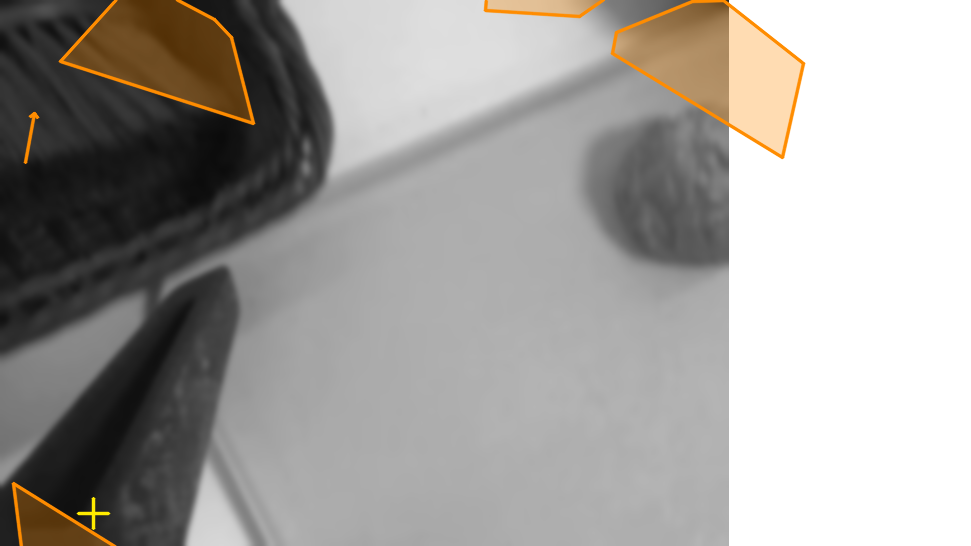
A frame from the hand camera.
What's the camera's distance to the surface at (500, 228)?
35.7 centimetres
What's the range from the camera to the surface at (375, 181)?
35.9 centimetres
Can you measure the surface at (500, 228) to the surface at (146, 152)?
15.8 centimetres
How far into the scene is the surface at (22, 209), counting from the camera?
29.6 centimetres
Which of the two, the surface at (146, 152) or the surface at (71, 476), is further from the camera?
the surface at (146, 152)
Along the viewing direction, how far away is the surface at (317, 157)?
25.7 centimetres
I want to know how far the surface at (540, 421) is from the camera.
33.4 centimetres
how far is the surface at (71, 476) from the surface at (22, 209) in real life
23.4 centimetres
